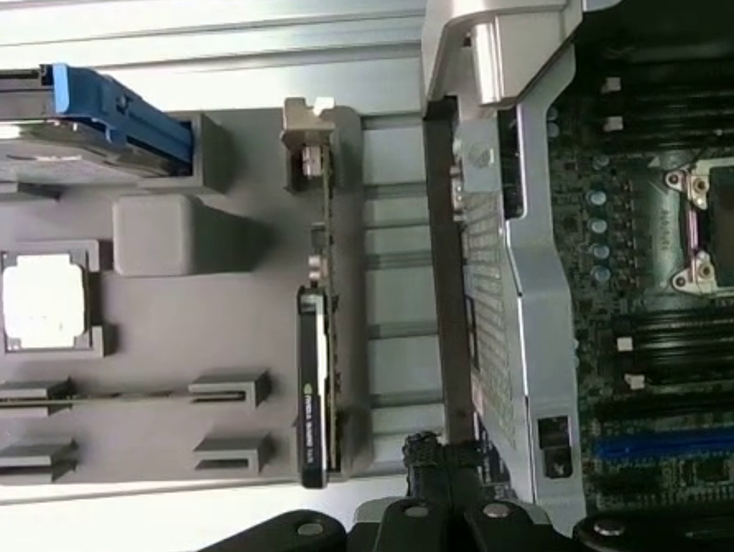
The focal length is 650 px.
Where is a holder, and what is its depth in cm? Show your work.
Pixel: (153, 238)
Edges: (193, 195), (195, 274)
Span in pixels = √((195 - 193)² + (274 - 195)²) = 79 px
Physical span ≈ 2.8 cm
Depth = focal length · physical span / span in pixels = 650 · 2.8 / 79 = 23.0 cm
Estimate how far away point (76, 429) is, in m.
0.364
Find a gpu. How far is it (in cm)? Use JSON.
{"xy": [313, 391], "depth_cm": 29.1}
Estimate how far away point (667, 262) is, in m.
0.352
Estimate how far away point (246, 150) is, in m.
0.363
